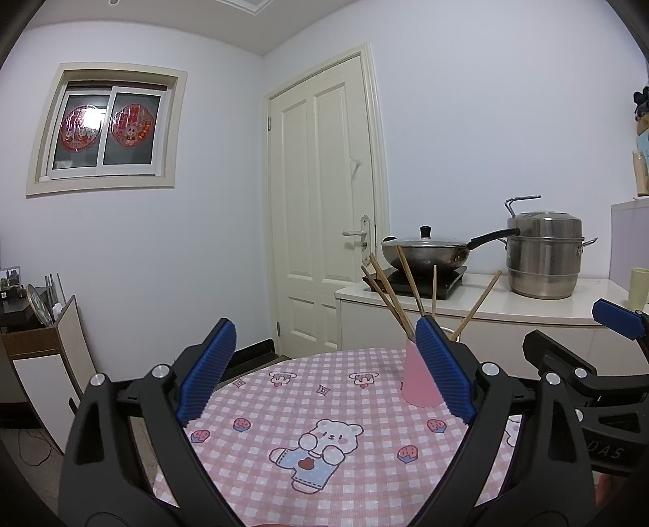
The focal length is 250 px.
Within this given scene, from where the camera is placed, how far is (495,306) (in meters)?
0.52

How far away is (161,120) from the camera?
4.014 ft

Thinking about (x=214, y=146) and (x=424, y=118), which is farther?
(x=214, y=146)

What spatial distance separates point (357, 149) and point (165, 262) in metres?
1.26

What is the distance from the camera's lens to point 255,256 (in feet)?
5.75

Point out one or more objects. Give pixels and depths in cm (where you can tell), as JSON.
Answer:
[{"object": "low cabinet", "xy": [45, 349]}, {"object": "pink cup", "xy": [418, 385], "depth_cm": 31.0}, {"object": "chopsticks", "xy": [387, 284], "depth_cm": 34.0}]

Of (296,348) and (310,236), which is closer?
(310,236)

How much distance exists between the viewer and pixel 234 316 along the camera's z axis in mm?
1629

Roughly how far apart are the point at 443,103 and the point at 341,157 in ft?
2.03

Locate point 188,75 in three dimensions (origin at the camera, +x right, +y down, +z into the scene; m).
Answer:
(-0.961, -1.214, 1.226)

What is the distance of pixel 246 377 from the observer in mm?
415

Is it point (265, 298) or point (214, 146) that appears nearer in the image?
point (214, 146)

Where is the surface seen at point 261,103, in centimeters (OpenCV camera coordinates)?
(-51.4, -115.3, 169.6)

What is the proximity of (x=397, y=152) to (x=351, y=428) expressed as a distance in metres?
1.12

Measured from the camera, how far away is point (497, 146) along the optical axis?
0.79 m

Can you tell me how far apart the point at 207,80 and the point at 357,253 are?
5.244 ft

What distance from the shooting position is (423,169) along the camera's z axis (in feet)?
3.37

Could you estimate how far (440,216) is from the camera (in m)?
1.00
